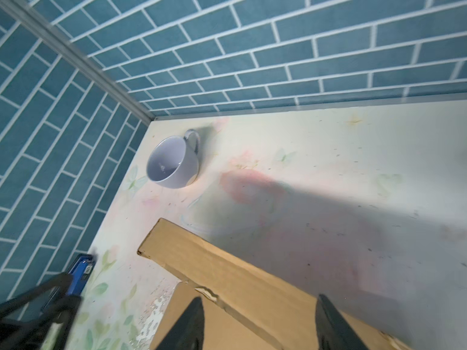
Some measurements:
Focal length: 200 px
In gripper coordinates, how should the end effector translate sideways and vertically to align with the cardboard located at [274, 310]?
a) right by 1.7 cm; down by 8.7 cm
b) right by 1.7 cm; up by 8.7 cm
a)
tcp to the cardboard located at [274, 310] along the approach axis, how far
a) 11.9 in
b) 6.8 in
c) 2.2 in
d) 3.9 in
c)
